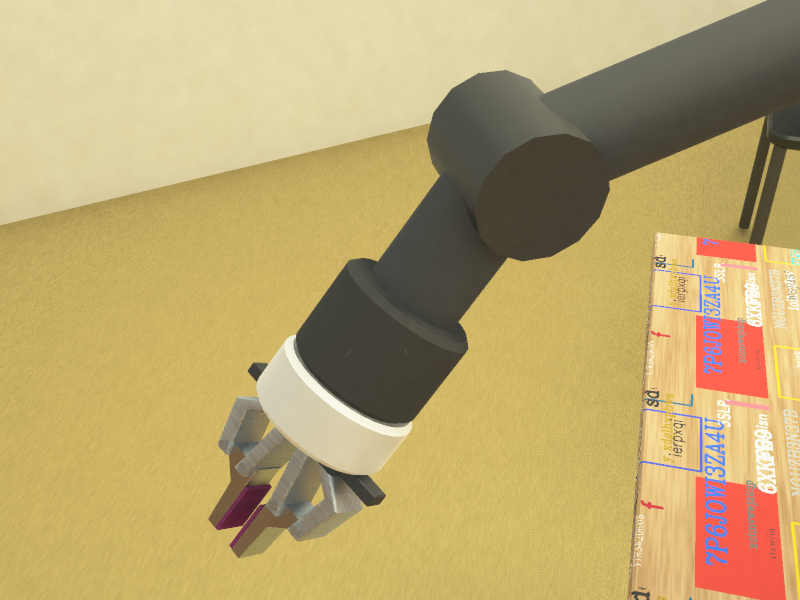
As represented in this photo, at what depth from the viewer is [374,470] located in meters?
0.398

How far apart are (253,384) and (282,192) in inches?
32.13

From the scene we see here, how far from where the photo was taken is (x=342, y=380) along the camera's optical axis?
37.3 centimetres

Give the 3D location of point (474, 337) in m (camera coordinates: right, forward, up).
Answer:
(0.170, 2.152, -0.086)

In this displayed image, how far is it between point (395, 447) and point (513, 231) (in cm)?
10.7

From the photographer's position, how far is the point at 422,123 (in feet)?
9.888

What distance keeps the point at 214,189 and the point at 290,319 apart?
2.191ft

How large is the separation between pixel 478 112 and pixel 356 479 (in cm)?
15.8

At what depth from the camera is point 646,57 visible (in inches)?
14.37

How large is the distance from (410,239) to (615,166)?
0.085 meters

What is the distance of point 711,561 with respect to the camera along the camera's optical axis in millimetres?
659

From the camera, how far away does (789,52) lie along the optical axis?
356mm

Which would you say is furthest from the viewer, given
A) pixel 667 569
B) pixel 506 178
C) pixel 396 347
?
pixel 667 569

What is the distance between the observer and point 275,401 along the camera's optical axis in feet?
1.260

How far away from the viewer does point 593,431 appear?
190.7cm

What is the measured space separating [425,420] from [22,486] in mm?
795

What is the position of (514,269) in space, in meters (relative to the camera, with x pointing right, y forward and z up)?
(0.288, 2.367, 0.077)

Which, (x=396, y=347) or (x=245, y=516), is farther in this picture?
(x=245, y=516)

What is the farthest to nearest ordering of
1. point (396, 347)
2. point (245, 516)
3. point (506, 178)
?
point (245, 516) > point (396, 347) > point (506, 178)

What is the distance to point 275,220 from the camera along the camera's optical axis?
8.407ft

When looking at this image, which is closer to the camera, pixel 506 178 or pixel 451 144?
pixel 506 178

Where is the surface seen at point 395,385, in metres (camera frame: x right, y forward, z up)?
(-0.002, 0.374, -0.034)
